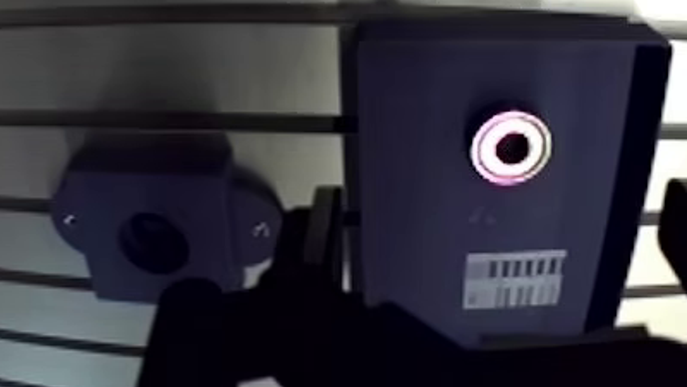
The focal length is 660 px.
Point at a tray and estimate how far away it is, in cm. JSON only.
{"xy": [413, 138], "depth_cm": 28.6}
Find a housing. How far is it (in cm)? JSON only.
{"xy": [155, 233], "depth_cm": 29.0}
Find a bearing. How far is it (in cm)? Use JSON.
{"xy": [510, 147], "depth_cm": 28.5}
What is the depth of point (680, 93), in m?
0.286
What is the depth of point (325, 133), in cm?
29.2
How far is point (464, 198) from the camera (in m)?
0.300
